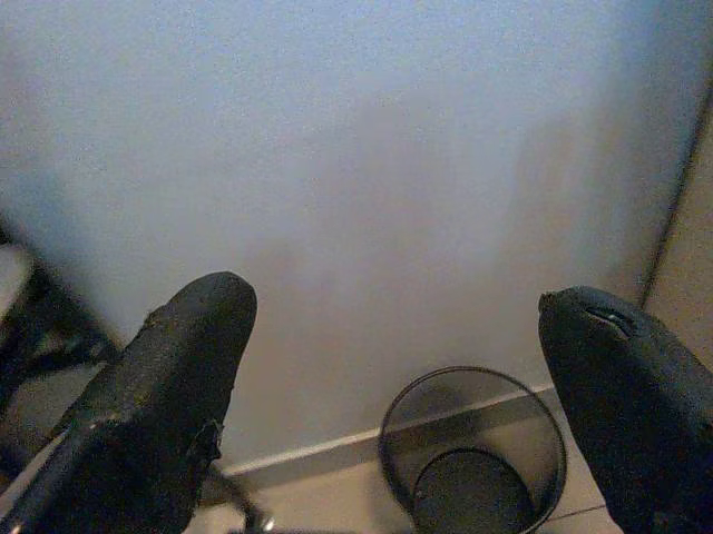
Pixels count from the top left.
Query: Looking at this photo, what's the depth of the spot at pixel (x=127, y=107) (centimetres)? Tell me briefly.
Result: Estimated at 39.6 cm.
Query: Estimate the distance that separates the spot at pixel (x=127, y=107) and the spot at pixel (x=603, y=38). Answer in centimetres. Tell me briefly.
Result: Roughly 45.9 cm.
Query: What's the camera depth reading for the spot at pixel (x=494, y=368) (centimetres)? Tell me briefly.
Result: Somewhere near 77.5 cm.
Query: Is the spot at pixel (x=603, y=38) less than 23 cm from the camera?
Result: No
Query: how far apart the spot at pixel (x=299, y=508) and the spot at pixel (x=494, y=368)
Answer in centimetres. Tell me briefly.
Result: About 44.2 cm.
